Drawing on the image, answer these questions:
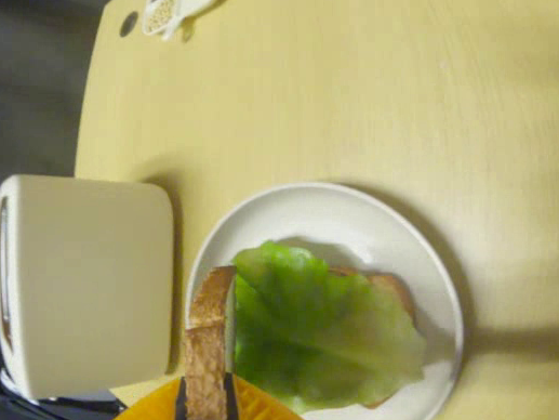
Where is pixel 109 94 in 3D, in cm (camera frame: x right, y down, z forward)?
(-25.4, -21.6, 48.5)

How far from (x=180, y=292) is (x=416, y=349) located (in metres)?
0.243

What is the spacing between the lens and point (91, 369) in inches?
9.86

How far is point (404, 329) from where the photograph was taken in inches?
6.95

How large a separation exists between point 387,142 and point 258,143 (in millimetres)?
112

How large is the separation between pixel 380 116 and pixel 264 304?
6.25 inches

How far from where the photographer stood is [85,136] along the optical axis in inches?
20.85

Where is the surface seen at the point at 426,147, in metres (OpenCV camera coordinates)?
(0.094, -0.046, 0.209)

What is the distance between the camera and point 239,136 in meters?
0.307

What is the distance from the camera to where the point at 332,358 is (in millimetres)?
167

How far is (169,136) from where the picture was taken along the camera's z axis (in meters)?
0.372

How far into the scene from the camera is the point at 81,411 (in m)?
0.613

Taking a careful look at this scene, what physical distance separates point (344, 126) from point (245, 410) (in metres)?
0.212

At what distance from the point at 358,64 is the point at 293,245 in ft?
0.524

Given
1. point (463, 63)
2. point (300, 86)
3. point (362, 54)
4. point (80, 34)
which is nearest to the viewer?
point (463, 63)

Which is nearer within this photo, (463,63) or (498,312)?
(498,312)

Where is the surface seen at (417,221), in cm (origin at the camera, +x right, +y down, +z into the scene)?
(8.7, 0.6, 21.1)

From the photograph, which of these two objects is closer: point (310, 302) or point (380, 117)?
point (310, 302)

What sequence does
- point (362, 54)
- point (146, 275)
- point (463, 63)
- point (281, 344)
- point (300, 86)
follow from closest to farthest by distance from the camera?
point (281, 344), point (463, 63), point (362, 54), point (300, 86), point (146, 275)

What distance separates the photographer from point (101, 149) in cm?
48.3

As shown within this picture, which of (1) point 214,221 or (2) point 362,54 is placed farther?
(1) point 214,221

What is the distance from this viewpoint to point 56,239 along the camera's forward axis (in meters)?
0.237

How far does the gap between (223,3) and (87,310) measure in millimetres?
390
